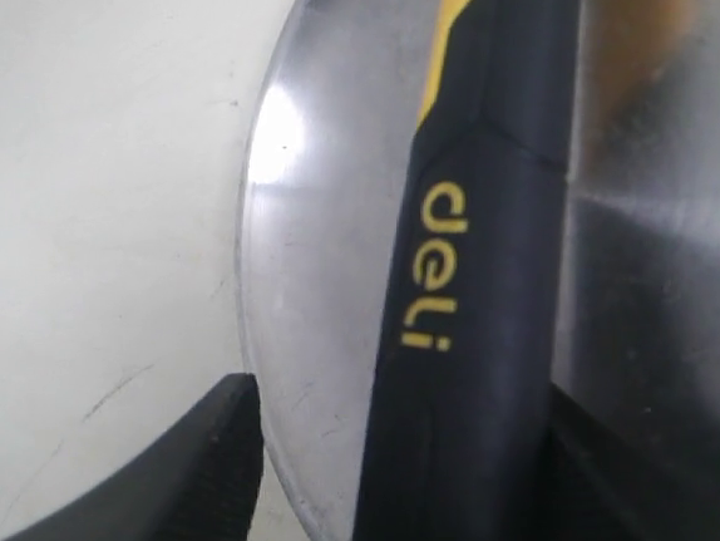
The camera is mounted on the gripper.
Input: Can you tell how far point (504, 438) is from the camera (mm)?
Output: 88 millimetres
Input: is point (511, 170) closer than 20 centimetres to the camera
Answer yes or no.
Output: yes
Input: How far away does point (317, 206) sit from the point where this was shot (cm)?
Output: 18.3 centimetres
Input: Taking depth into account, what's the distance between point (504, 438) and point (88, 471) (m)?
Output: 0.253 metres
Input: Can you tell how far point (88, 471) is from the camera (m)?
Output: 0.287 metres
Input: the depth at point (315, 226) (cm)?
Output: 18.3 centimetres
